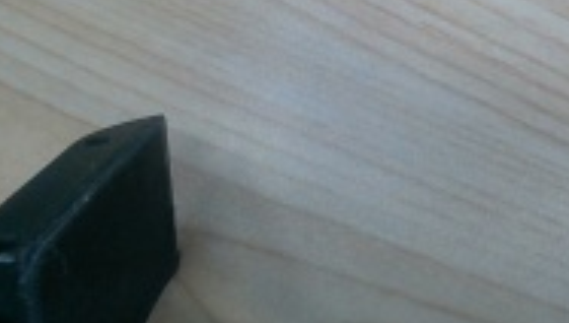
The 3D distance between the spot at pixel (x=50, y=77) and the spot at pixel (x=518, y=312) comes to 3.5 inches.
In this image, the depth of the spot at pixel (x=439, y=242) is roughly 4.0 inches.
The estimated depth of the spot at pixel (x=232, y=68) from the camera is 4.7 inches.
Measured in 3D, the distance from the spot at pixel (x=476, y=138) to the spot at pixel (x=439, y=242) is 0.8 inches.
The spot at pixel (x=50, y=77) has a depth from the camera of 4.8 inches.
